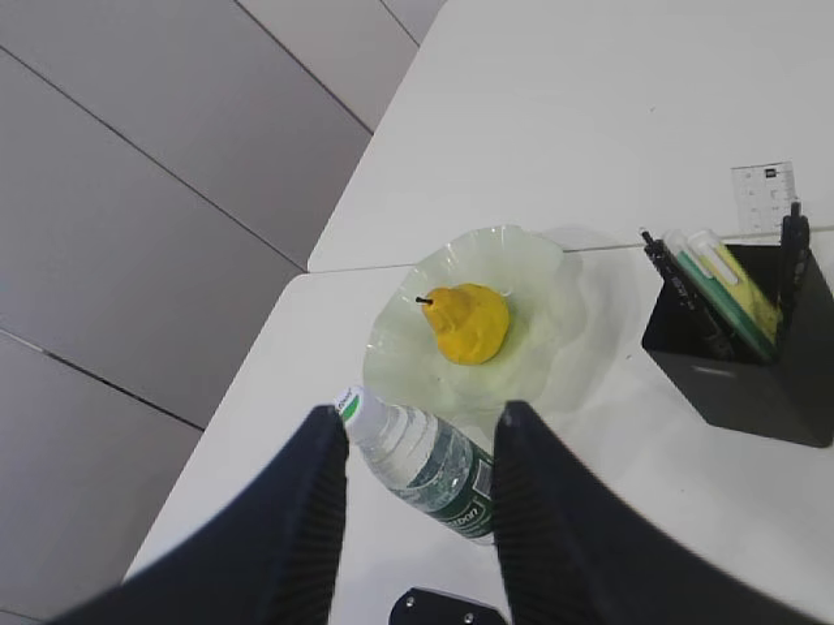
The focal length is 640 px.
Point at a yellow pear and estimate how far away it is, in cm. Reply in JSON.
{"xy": [467, 315], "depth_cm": 55.6}
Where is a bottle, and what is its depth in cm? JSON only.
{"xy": [424, 461], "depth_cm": 40.5}
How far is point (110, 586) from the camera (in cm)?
121.6
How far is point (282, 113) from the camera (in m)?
1.515
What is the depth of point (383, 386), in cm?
60.5
